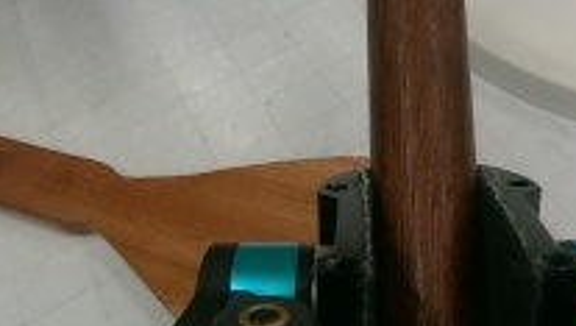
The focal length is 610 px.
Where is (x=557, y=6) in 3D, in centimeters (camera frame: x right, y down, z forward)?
(9.0, -5.2, 19.5)

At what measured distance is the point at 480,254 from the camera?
8.1cm

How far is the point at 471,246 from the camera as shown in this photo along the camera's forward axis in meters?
0.081

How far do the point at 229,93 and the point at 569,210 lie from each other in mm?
124

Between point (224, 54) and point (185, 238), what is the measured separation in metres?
0.088

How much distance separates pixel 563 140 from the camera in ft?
0.568

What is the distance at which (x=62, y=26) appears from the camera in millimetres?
281

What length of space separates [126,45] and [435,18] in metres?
0.193

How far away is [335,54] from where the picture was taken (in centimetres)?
22.3

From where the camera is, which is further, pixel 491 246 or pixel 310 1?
pixel 310 1

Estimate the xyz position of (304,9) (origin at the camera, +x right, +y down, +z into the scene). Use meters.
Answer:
(0.008, -0.061, 0.245)

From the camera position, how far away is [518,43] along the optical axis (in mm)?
189

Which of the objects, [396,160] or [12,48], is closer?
[396,160]

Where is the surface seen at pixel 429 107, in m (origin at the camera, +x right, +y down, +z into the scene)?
(0.020, -0.008, 0.084)

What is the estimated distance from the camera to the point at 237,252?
0.074m

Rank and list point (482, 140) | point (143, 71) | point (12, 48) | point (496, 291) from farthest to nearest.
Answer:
1. point (12, 48)
2. point (143, 71)
3. point (482, 140)
4. point (496, 291)

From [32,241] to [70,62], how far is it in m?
0.088

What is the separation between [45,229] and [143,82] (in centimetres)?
6.8

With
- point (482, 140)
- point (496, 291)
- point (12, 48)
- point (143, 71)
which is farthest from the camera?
point (12, 48)

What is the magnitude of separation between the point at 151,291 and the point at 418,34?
0.115 m

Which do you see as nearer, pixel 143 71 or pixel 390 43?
pixel 390 43

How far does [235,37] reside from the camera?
9.64 inches

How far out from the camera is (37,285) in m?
0.192
